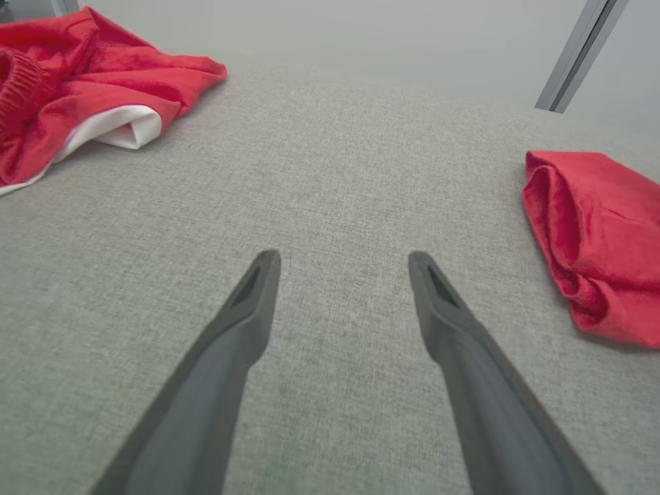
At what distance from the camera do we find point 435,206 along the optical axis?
0.661ft

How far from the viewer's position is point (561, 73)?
56.4 centimetres

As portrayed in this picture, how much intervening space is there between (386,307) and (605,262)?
108 mm

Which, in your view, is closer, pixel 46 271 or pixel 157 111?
pixel 46 271

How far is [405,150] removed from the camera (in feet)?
0.796

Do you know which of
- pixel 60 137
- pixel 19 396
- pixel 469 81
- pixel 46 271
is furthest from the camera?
pixel 469 81

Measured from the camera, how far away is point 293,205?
19.7 cm

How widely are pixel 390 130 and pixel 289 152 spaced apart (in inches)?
3.46

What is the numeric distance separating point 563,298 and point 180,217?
0.672ft

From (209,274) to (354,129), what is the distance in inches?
6.38

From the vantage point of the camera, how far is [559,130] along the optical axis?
0.290m

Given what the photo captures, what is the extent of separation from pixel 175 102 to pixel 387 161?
157 mm

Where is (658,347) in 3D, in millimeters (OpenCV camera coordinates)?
(149, 46, 138)

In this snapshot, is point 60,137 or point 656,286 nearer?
point 656,286

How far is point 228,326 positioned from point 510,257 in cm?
15.7

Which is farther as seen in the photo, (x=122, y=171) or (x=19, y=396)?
(x=122, y=171)

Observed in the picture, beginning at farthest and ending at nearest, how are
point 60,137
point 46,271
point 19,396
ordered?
point 60,137
point 46,271
point 19,396

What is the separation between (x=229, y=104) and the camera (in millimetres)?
279

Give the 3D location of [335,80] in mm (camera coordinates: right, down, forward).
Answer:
(5, -173, 342)

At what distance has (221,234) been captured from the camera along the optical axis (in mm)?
180

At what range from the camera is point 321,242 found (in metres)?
0.179

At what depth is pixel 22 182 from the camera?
0.199m

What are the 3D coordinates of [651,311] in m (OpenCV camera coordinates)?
(0.153, 0.031, 0.146)
